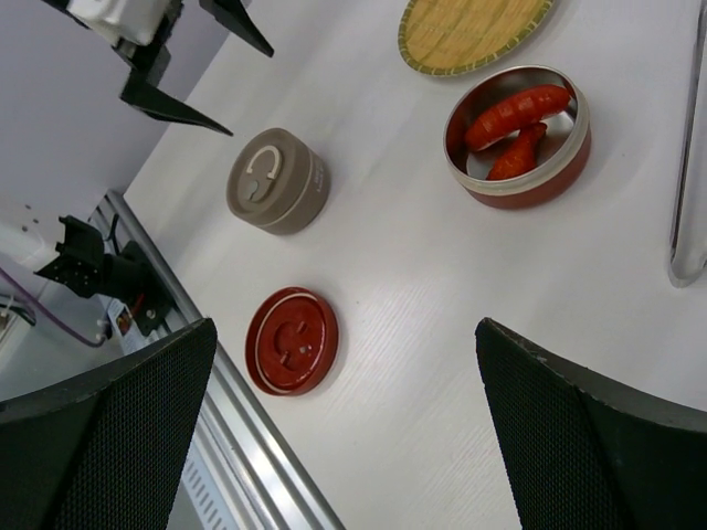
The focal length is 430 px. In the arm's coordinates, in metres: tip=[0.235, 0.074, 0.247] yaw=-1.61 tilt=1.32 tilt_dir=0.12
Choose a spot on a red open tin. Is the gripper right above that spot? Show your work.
Red open tin: pixel (538, 192)
Where the gripper would land: (508, 397)
Offset right in the image: about 0.052 m
Offset up in the image: about 0.153 m
Image right, in the arm's axes = (cos(yaw), sin(yaw)) = (cos(-1.61), sin(-1.61)) = (-0.039, -0.999)
Image up, in the arm's axes = (-sin(yaw), cos(yaw)) = (0.999, -0.039)
Move = offset right * image right + offset up * image up = 0.052 * (-0.039, -0.999) + 0.153 * (0.999, -0.039) = (0.151, -0.058) m
New position = tip + move = (0.235, 0.074) + (0.151, -0.058) = (0.386, 0.016) m
Length of the move = sqrt(0.151^2 + (-0.058)^2) = 0.162 m
Lined up (within 0.02 m)? 0.162 >= 0.02, so no
